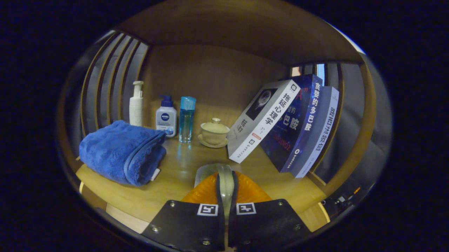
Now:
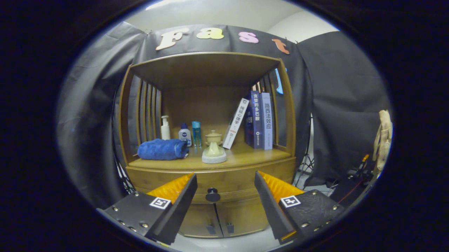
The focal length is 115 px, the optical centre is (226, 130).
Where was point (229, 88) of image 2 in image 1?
[260, 57]
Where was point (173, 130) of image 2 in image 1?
[151, 103]
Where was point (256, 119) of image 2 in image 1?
[307, 127]
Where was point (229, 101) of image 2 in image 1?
[253, 76]
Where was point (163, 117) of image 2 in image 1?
[136, 84]
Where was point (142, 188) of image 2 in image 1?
out of view
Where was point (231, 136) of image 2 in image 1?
[250, 145]
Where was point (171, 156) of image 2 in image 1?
[123, 183]
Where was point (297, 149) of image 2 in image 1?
hidden
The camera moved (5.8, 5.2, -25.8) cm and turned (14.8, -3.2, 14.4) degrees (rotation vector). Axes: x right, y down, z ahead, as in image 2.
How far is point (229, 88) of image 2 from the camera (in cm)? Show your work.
In image 1: (260, 57)
Lens distortion: too large to triangulate
Depth ~ 64.3 cm
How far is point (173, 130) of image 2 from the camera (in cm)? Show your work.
In image 1: (151, 103)
Lens distortion: too large to triangulate
Depth ~ 59.7 cm
